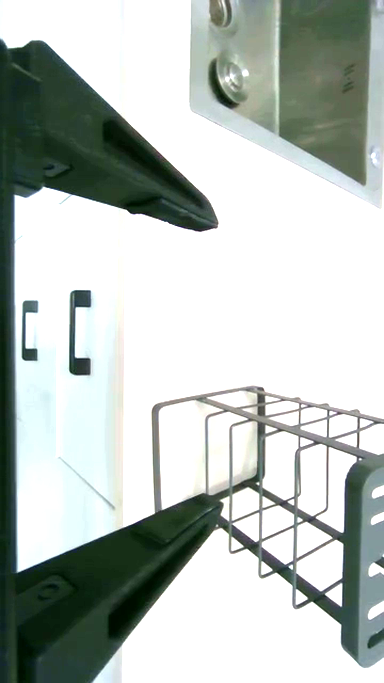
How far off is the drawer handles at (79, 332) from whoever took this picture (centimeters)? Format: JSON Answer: {"answer_cm": 44.9}
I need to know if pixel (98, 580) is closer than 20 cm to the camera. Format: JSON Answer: {"answer": true}
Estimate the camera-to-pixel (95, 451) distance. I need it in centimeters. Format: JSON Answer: {"answer_cm": 41.4}
